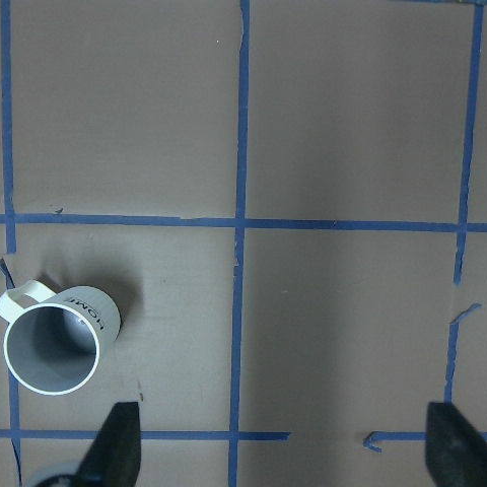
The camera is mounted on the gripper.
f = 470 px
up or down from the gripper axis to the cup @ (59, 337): Down.
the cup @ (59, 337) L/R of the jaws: Left.
